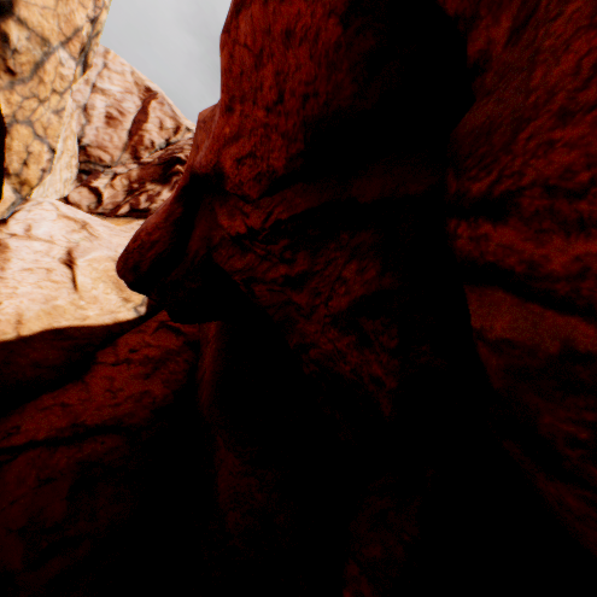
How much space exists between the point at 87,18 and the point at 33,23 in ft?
14.4

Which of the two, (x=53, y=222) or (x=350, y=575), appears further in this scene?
(x=53, y=222)

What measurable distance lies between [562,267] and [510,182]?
515 millimetres

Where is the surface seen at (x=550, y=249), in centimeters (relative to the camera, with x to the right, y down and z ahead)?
(133, -26, 191)

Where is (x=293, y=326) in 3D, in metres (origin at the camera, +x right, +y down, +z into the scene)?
(-0.05, 0.43, 6.45)

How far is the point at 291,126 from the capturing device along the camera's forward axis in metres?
4.98

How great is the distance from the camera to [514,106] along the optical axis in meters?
2.04

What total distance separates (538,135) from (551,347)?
43.1 inches

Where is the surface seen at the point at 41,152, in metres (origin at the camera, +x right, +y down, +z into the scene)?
(-11.46, -6.64, 18.00)

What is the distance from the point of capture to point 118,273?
10.4 meters

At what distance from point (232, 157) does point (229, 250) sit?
2.07 m

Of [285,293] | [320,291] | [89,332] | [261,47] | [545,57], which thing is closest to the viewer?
[545,57]

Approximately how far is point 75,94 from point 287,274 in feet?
122

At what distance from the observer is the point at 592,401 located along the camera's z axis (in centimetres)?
165

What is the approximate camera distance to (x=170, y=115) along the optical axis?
33.7 m

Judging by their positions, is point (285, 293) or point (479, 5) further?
point (285, 293)

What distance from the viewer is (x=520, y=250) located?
2.04 m

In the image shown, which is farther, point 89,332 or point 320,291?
point 89,332

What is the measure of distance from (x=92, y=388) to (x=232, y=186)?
39.0 ft

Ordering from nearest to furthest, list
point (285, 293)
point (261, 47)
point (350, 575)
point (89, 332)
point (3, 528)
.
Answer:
point (261, 47) < point (285, 293) < point (350, 575) < point (3, 528) < point (89, 332)

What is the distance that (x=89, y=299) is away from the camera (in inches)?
684

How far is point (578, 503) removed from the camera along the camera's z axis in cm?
178

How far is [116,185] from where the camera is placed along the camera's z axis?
23.8 m
